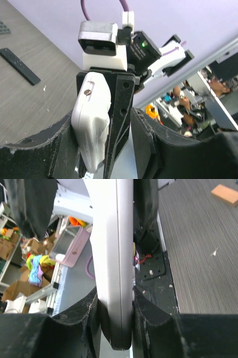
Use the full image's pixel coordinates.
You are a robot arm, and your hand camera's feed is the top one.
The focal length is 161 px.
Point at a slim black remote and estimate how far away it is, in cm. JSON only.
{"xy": [19, 66], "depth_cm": 51.8}
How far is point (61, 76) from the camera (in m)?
0.668
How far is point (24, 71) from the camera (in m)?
0.521
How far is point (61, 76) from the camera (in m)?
0.671
